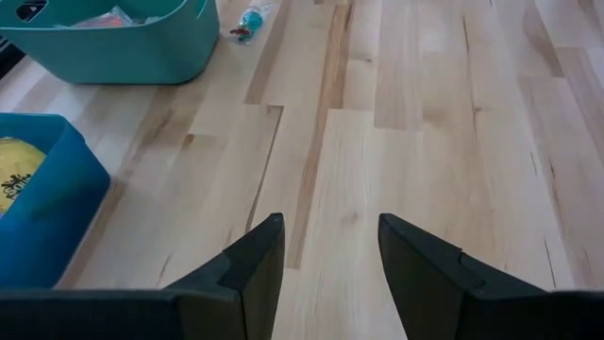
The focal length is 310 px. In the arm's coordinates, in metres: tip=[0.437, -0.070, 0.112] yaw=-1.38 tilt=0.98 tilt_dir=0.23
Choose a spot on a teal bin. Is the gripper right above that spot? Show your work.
Teal bin: at (156, 52)
Spot straight below the gripper: (330, 302)
Error right in the image ≈ -0.155 m
Error up in the image ≈ 0.212 m
Image right, in the arm's axes = (cos(yaw), sin(yaw)) = (cos(-1.38), sin(-1.38)) = (0.190, -0.982)
Image up, in the arm's axes = (-sin(yaw), cos(yaw)) = (0.982, 0.190)
Move = error right * image right + error up * image up = -0.155 * (0.190, -0.982) + 0.212 * (0.982, 0.190) = (0.179, 0.192) m
New position = tip + move = (0.437, -0.070) + (0.179, 0.192) = (0.616, 0.122) m
Length of the move = sqrt(0.179^2 + 0.192^2) = 0.262 m
Lined up (within 0.02 m)? 0.262 >= 0.02, so no
